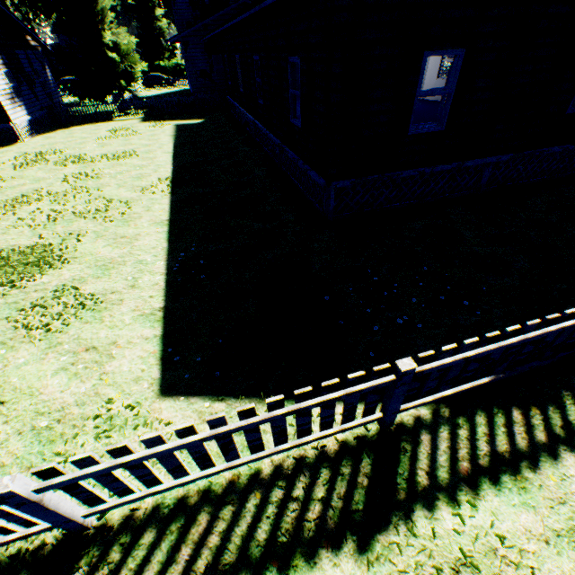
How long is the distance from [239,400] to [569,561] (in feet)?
12.2

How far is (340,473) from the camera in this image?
3.27m

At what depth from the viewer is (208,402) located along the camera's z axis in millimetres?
3998

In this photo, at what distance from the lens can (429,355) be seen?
2.99 m

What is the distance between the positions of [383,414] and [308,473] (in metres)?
1.11

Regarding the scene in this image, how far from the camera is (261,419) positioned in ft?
8.94

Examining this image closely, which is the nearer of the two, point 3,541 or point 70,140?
point 3,541

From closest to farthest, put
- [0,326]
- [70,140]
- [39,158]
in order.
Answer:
[0,326] < [39,158] < [70,140]

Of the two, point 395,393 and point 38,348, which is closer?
point 395,393

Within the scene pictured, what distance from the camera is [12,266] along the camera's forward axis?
693 centimetres

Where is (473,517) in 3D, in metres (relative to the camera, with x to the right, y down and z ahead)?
(1.90, 2.35, 2.95)

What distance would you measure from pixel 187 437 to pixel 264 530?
4.44 feet

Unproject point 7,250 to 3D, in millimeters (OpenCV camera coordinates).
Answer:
(-7449, -992, 7652)

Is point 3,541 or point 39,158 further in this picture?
point 39,158

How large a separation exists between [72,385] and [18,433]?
2.53 ft

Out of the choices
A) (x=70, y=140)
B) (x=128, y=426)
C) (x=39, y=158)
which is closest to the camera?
(x=128, y=426)

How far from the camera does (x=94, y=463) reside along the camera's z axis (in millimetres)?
2459

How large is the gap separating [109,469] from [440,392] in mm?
3720

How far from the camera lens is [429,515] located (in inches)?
117

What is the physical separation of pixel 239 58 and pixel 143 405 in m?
17.2

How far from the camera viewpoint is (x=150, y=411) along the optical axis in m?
4.00

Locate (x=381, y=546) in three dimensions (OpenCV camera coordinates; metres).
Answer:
(0.92, 2.54, 2.81)

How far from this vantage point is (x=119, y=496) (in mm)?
2947
